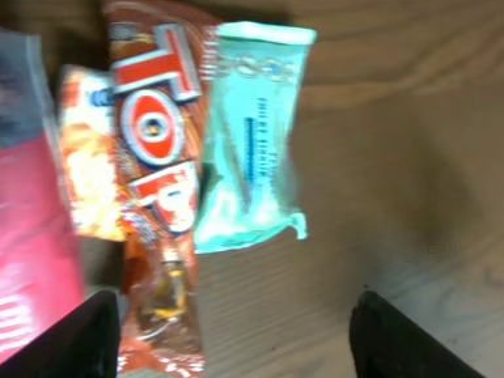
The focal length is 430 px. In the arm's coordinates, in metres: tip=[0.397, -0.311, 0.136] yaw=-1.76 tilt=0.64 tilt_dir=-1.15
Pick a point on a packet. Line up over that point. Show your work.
Packet: at (159, 28)
Where the gripper would land: (97, 215)
Gap right in the image: about 0.022 m
Gap up in the image: about 0.082 m
Image right, in the arm's axes = (cos(yaw), sin(yaw)) = (cos(-1.76), sin(-1.76)) = (-0.188, -0.982)
Image up, in the arm's axes = (-sin(yaw), cos(yaw)) = (0.982, -0.188)
Move = gap right * image right + gap up * image up = 0.022 * (-0.188, -0.982) + 0.082 * (0.982, -0.188) = (0.076, -0.037) m
New position = tip + move = (0.397, -0.311) + (0.076, -0.037) = (0.473, -0.348) m
Length of the move = sqrt(0.076^2 + (-0.037)^2) = 0.085 m
Already lined up (within 0.02 m)? 0.085 >= 0.02, so no
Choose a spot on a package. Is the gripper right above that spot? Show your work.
Package: at (249, 207)
Where the gripper would land: (97, 215)
Gap right in the image: about 0.076 m
Gap up in the image: about -0.002 m
Image right, in the arm's axes = (cos(yaw), sin(yaw)) = (cos(-1.76), sin(-1.76)) = (-0.188, -0.982)
Image up, in the arm's axes = (-sin(yaw), cos(yaw)) = (0.982, -0.188)
Move = gap right * image right + gap up * image up = 0.076 * (-0.188, -0.982) + (-0.002) * (0.982, -0.188) = (-0.016, -0.074) m
New position = tip + move = (0.397, -0.311) + (-0.016, -0.074) = (0.381, -0.385) m
Length of the move = sqrt((-0.016)^2 + (-0.074)^2) = 0.076 m
Lined up (within 0.02 m)? 0.076 >= 0.02, so no
